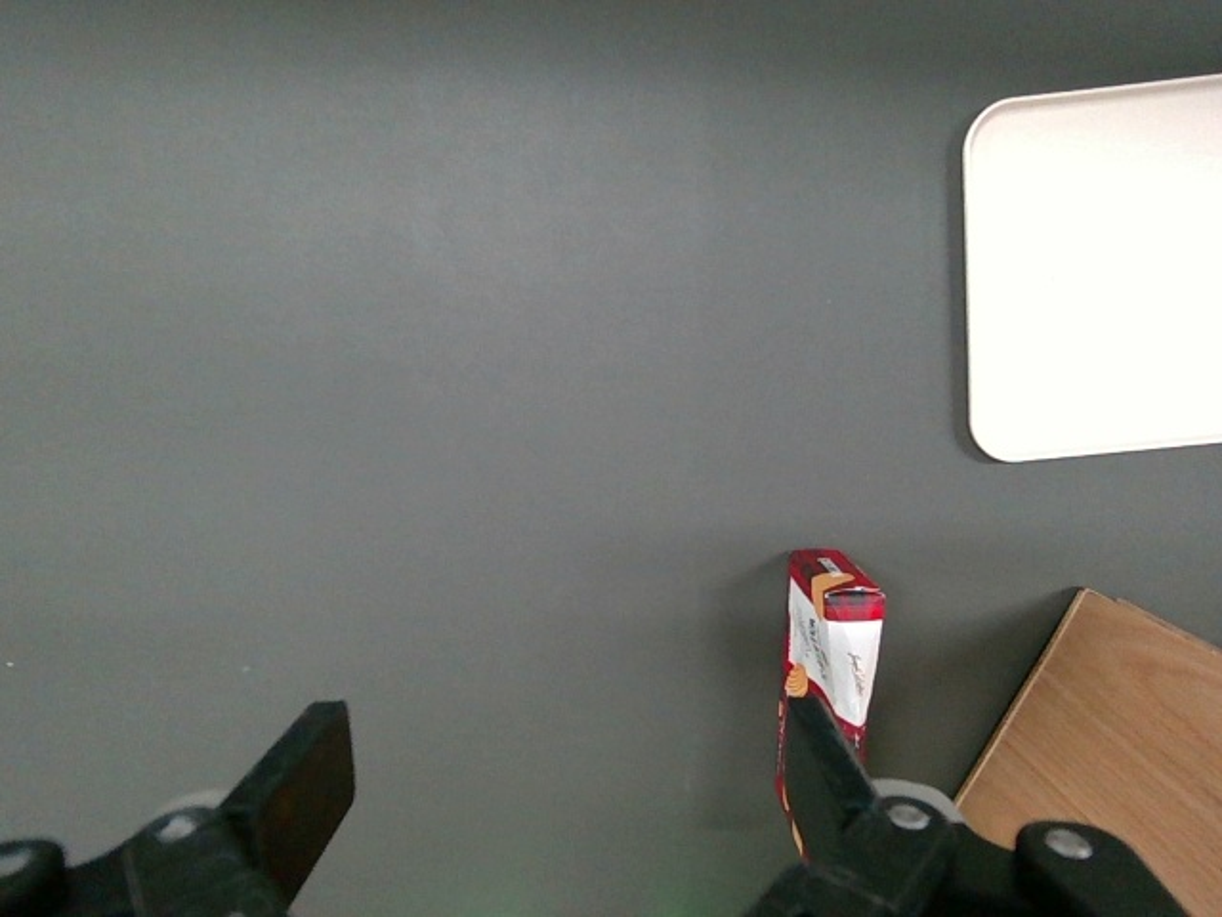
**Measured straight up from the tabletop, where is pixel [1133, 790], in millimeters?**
approximately 144 mm

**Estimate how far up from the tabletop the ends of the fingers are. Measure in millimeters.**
approximately 431 mm

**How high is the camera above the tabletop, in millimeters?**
approximately 583 mm

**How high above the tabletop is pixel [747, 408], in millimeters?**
approximately 0 mm

